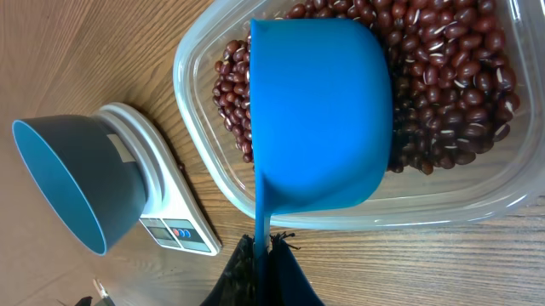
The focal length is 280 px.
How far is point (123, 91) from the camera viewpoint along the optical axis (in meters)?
0.332

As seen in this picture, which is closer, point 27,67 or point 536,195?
point 536,195

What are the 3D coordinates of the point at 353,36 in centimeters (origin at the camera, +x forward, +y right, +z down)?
(10.2, 3.1, -4.3)

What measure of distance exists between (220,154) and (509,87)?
138 millimetres

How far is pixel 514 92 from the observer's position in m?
0.094

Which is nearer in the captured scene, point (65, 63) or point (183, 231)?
point (183, 231)

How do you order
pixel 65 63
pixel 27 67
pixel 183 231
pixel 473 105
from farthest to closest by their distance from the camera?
pixel 27 67, pixel 65 63, pixel 183 231, pixel 473 105

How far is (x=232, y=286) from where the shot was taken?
0.198 feet

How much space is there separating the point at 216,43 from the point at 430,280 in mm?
216

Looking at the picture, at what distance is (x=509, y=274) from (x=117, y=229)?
32.1 cm

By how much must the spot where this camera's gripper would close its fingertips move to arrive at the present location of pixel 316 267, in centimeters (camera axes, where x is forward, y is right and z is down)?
(17.1, 4.5, 7.7)

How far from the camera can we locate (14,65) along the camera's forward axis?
529mm

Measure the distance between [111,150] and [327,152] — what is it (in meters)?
0.254

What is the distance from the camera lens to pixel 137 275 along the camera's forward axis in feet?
2.108

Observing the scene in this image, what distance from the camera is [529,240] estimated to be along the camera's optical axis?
0.152m

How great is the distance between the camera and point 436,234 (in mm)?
182

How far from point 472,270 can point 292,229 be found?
140 millimetres

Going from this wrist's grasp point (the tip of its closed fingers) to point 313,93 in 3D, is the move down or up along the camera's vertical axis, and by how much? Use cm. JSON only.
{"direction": "up", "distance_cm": 5.4}

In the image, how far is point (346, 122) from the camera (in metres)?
0.091

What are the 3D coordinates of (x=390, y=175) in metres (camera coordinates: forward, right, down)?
(0.183, 0.080, 0.016)

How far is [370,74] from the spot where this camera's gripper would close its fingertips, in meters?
0.071

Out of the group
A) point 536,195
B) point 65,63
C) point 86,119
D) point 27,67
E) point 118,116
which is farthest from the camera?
point 27,67

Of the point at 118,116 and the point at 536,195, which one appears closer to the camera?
the point at 536,195

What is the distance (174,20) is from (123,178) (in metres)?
0.160

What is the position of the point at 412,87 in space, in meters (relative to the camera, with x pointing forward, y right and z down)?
(0.121, 0.063, -0.028)

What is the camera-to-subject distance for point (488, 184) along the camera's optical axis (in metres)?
0.094

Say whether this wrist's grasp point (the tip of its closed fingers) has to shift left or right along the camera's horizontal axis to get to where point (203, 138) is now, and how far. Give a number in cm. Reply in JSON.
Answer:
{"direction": "left", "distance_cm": 4.0}
